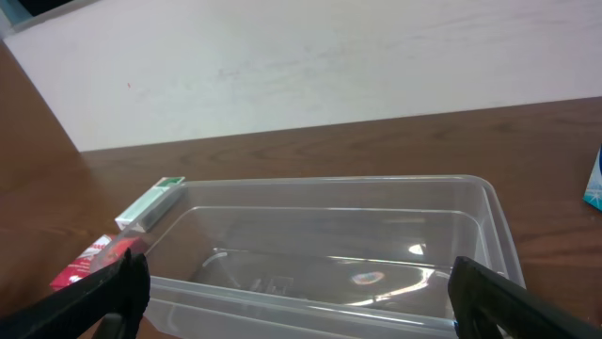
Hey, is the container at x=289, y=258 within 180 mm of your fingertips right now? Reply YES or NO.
NO.

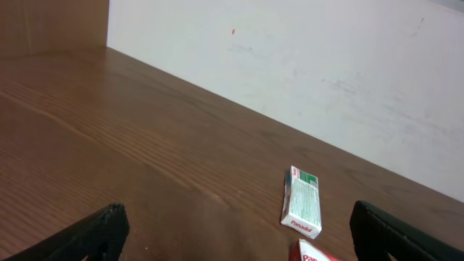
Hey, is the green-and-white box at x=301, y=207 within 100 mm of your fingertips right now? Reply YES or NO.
NO.

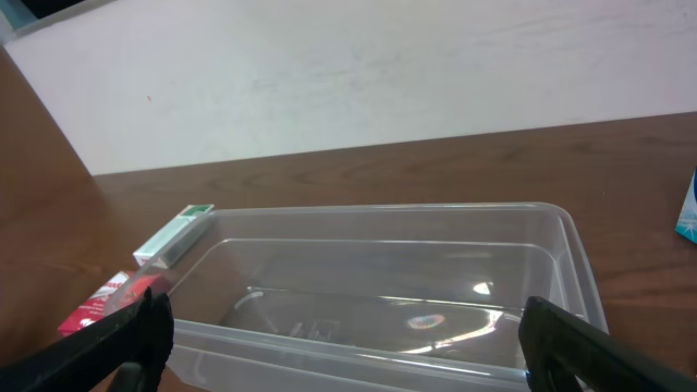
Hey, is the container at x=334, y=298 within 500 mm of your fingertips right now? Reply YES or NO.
YES.

